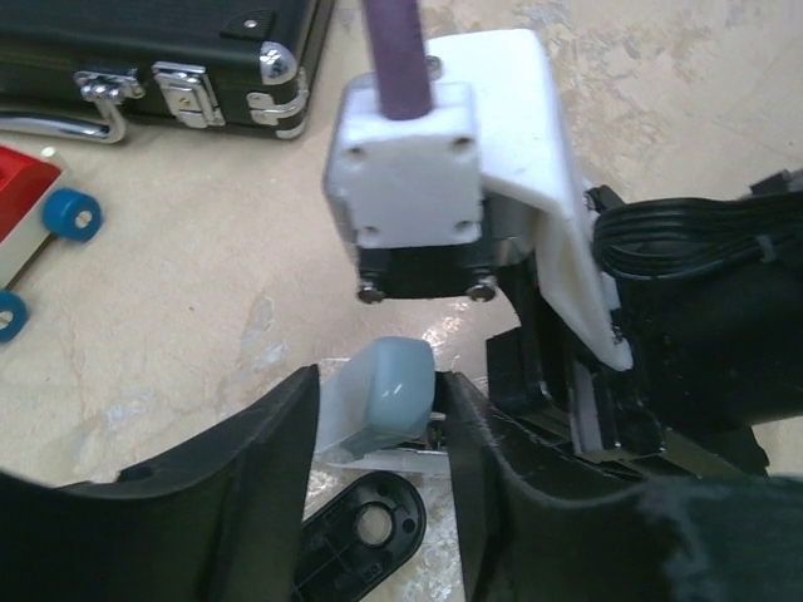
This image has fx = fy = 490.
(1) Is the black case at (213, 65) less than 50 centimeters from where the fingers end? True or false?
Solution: True
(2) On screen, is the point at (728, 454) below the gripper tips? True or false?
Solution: True
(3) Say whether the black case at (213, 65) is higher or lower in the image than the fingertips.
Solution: Higher
